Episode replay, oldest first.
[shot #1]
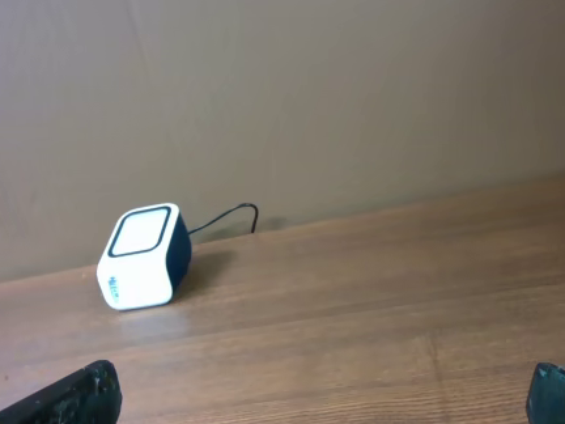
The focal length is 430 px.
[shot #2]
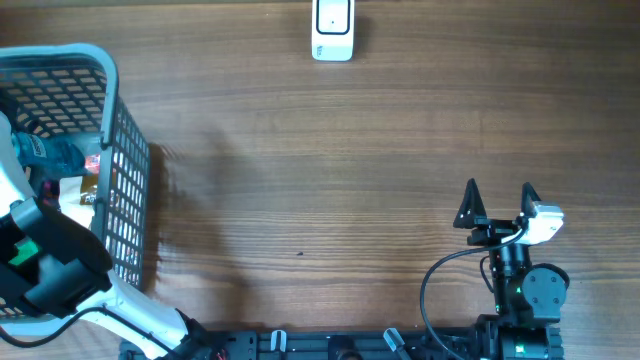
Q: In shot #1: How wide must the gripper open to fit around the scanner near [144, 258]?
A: 0.112 metres
